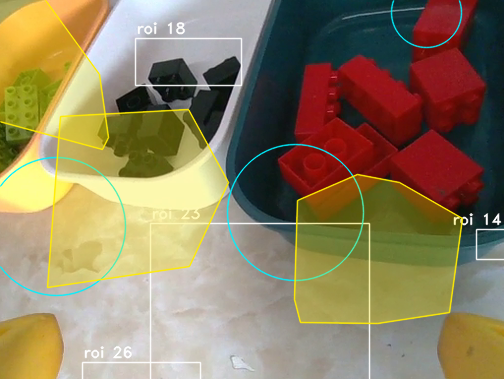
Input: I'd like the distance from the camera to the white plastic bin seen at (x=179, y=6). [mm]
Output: 398 millimetres.
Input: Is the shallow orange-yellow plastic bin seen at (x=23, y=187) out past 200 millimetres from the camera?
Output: Yes.
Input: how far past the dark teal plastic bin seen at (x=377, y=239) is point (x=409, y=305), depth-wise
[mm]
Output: 42 millimetres.
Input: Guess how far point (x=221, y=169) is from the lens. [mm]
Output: 259 millimetres.
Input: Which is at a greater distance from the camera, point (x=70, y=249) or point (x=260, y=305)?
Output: Point (x=70, y=249).
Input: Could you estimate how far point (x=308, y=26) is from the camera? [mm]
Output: 325 millimetres.
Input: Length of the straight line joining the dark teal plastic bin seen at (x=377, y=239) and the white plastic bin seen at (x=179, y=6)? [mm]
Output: 334 millimetres.
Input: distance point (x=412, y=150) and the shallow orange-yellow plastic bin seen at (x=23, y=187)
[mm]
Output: 293 millimetres.
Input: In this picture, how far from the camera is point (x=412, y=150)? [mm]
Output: 227 millimetres.
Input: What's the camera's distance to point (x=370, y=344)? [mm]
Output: 216 millimetres.
